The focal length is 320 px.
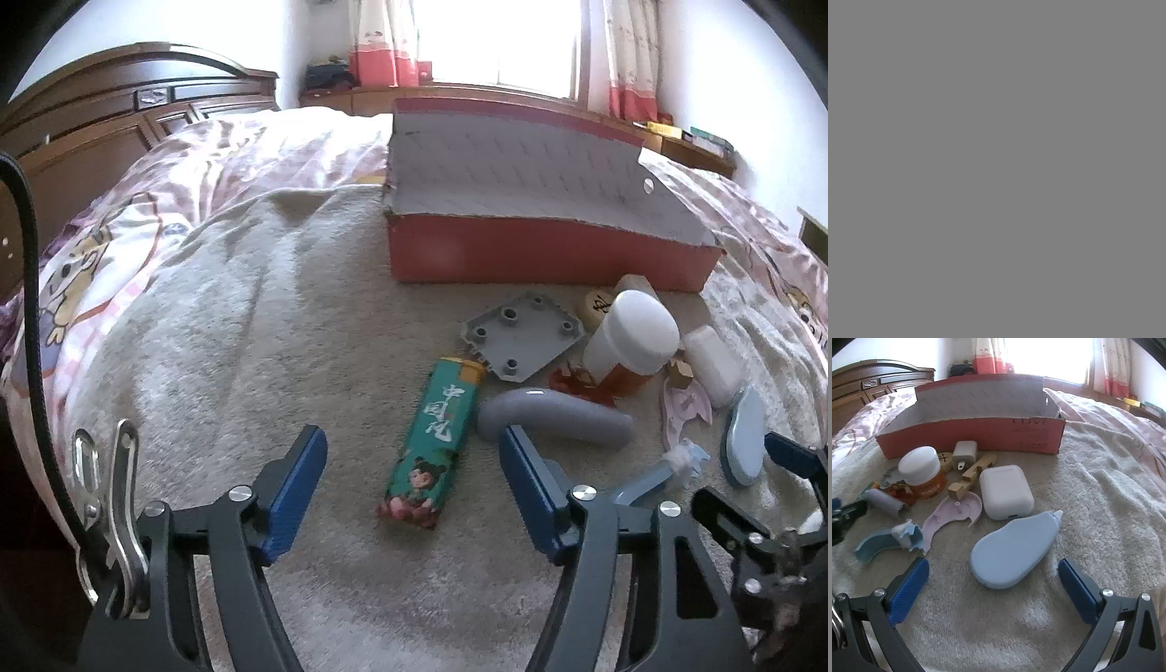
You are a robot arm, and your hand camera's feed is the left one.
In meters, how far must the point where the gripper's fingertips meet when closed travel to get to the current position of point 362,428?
0.023

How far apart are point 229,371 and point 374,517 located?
104mm

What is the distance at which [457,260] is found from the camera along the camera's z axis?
0.179 meters

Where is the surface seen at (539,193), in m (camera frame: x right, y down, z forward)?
(0.131, -0.161, 0.285)

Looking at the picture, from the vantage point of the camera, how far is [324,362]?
15.8 cm

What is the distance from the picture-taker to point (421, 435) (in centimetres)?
11.8

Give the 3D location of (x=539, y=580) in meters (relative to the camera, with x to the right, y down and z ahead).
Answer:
(0.049, 0.090, 0.092)

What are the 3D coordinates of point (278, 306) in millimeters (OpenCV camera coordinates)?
(-83, -25, 180)

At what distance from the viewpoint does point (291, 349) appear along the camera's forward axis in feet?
0.528

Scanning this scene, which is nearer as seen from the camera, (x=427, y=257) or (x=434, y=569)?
(x=434, y=569)

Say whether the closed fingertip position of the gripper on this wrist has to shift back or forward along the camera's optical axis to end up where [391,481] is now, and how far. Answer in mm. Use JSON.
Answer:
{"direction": "back", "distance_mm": 20}

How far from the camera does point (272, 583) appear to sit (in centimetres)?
9.0

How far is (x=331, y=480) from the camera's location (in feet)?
0.397

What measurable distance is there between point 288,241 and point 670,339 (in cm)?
26.4

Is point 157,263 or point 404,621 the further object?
point 157,263

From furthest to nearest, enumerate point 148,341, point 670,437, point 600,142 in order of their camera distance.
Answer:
point 600,142 > point 148,341 > point 670,437

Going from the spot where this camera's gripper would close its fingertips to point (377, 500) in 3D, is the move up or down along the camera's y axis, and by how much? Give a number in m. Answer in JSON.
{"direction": "down", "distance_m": 0.027}

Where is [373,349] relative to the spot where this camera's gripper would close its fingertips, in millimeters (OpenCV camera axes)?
(-21, -33, 33)

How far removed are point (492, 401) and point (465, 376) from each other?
0.052 feet

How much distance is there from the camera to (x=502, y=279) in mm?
190

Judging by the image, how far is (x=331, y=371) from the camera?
155mm

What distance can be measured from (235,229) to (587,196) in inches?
14.52

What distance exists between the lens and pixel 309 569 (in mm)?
96

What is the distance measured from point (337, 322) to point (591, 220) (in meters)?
0.251

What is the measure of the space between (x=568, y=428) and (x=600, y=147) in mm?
306

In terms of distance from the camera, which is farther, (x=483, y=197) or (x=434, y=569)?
(x=483, y=197)

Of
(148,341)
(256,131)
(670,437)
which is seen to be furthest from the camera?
(256,131)
